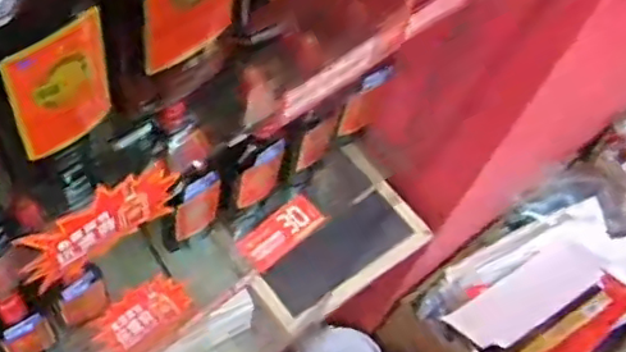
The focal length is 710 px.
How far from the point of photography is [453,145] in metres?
0.954

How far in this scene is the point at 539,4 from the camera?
794 mm

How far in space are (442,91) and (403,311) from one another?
600 mm

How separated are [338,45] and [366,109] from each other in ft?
0.549

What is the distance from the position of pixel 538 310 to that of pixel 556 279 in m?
0.073

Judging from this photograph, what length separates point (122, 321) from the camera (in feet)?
2.688

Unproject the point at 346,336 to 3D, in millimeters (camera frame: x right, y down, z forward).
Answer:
(62, 315, 1397)

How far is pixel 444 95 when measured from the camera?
0.921m

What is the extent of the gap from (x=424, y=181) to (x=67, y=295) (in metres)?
0.506

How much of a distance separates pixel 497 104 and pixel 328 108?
20.7cm

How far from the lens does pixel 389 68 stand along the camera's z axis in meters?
0.925

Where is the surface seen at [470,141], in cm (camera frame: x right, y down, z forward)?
(19.2, -4.0, 94.1)

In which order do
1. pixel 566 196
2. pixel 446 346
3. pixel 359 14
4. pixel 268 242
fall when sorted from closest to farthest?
pixel 359 14 → pixel 268 242 → pixel 446 346 → pixel 566 196

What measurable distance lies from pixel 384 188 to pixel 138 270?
361 millimetres

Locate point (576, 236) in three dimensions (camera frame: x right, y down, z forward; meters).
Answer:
(0.520, 0.127, 1.521)

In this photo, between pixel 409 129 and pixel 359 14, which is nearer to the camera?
pixel 359 14

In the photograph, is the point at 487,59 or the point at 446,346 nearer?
the point at 487,59

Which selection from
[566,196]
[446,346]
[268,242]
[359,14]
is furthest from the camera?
[566,196]

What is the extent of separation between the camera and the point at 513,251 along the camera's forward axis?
1565 mm

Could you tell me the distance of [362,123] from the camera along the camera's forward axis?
0.981m

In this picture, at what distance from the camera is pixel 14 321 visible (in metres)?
0.679

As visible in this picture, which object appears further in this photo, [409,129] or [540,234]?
[540,234]

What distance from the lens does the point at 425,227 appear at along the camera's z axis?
101.7 cm
